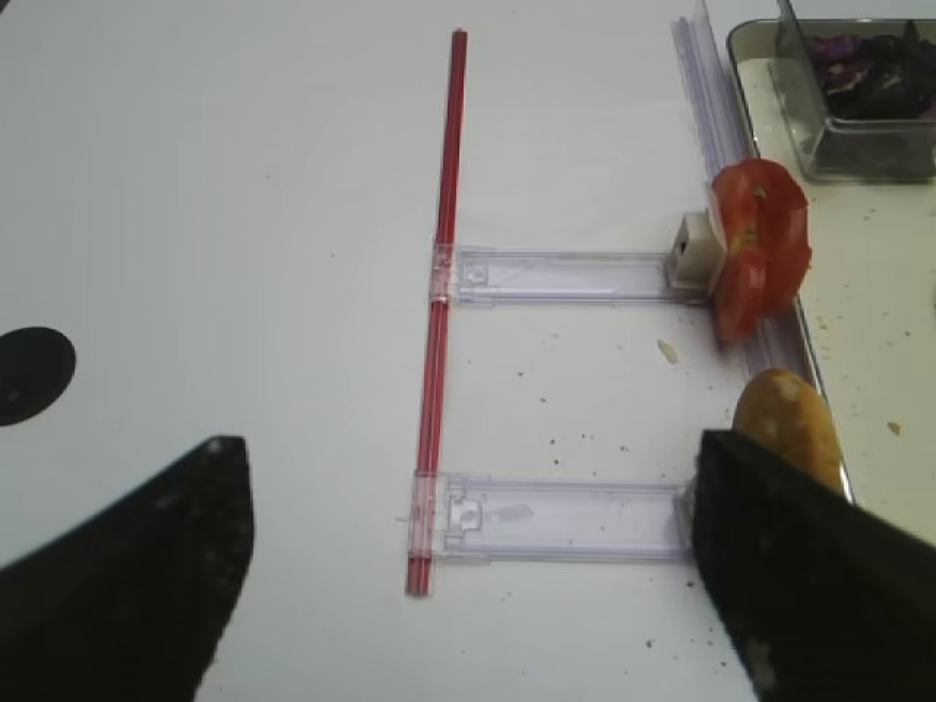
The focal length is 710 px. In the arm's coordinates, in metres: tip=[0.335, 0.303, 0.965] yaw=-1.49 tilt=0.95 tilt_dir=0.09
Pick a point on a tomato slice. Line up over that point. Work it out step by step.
Tomato slice: pixel (739, 291)
Spot straight below the gripper: (470, 666)
Gap right in the picture: about 0.130 m
Gap up in the picture: about 0.156 m
Picture right, in the arm's axes = (cos(yaw), sin(yaw)) = (cos(-1.49), sin(-1.49)) = (0.081, -0.997)
Picture up, in the arm's axes = (-sin(yaw), cos(yaw)) = (0.997, 0.081)
Move = gap right * picture right + gap up * picture up = 0.130 * (0.081, -0.997) + 0.156 * (0.997, 0.081) = (0.166, -0.117) m
Goal = tip + move = (0.335, 0.303) + (0.166, -0.117) = (0.501, 0.186) m
Length of the move = sqrt(0.166^2 + (-0.117)^2) = 0.203 m
Lined up before moving (within 0.02 m)? 0.203 >= 0.02, so no
